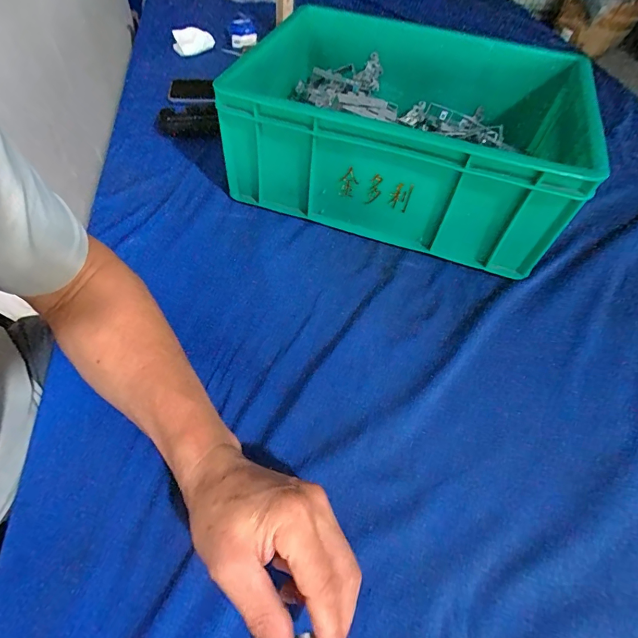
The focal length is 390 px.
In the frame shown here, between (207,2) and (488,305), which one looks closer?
(488,305)

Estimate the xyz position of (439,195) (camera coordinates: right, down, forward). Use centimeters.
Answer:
(13.1, -13.5, 43.4)

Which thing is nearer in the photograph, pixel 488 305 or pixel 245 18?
pixel 488 305

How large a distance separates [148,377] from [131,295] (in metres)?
0.079

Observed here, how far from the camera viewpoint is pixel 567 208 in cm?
39.8

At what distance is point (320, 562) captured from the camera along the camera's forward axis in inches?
8.82

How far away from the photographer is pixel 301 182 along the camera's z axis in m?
0.474

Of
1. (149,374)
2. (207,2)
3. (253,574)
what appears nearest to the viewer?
(253,574)

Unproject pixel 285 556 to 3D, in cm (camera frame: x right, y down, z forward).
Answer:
(-1.9, 13.7, 22.6)

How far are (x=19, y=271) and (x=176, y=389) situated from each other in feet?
0.444

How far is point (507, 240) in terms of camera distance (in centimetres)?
44.5

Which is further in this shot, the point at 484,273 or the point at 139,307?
the point at 484,273

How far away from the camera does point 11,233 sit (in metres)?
0.244

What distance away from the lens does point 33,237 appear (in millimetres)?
261

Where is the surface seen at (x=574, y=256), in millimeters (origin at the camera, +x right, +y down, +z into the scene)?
(327, -80, 516)

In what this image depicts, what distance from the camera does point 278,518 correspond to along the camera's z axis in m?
0.229

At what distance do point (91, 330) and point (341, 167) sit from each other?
306 mm

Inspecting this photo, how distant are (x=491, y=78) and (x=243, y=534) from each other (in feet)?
2.162

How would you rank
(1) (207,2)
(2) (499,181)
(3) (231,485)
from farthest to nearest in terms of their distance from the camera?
1. (1) (207,2)
2. (2) (499,181)
3. (3) (231,485)

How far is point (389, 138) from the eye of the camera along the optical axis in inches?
15.37

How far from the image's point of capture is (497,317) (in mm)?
453

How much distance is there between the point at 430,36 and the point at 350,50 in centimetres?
11.3

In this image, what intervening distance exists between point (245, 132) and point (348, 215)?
0.155 m
